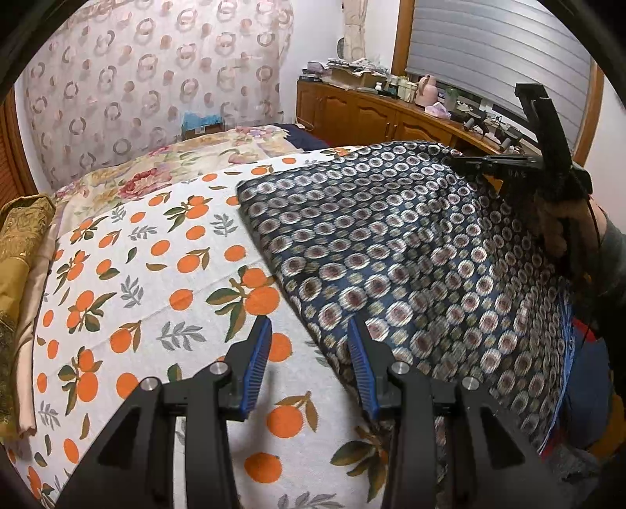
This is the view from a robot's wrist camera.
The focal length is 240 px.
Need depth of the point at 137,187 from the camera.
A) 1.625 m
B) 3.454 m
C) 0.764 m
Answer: C
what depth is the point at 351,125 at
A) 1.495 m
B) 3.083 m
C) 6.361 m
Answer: A
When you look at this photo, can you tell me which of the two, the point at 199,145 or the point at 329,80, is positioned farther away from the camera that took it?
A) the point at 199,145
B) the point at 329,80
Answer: B
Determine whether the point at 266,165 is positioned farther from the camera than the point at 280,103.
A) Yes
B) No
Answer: B
